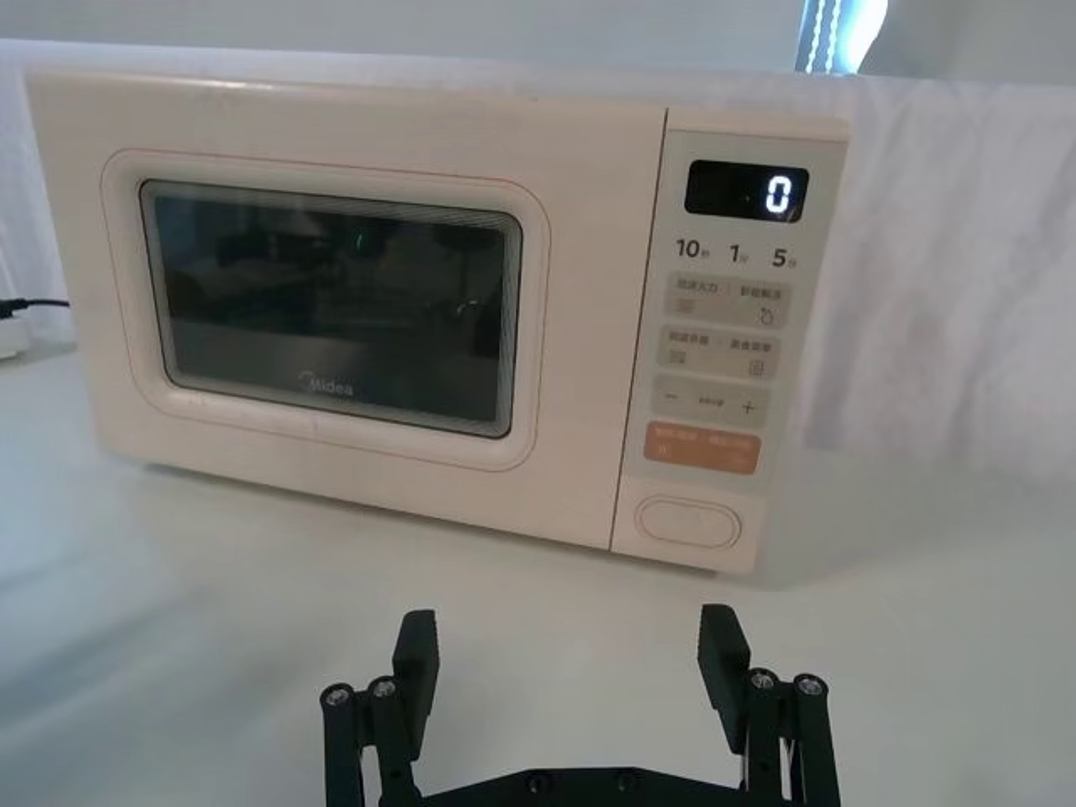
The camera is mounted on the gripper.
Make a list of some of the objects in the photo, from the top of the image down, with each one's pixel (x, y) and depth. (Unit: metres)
1. white microwave oven: [575, 321], 0.340 m
2. white curtain: [944, 327], 0.591 m

